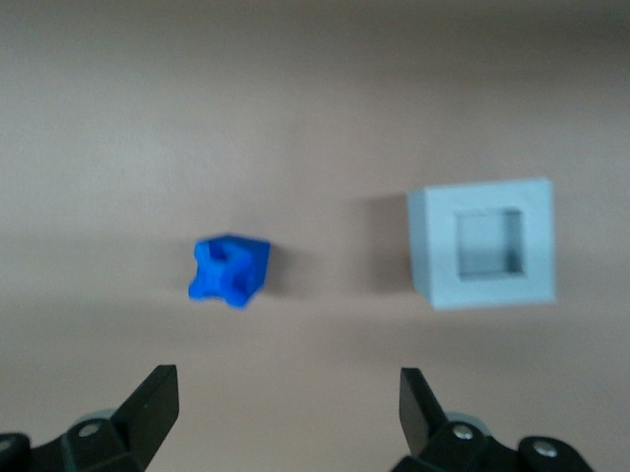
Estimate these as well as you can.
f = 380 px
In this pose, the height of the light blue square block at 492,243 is 8cm.
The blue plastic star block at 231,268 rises 9cm from the table.
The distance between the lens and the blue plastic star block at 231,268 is 28cm.
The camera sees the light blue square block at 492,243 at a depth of 29cm.
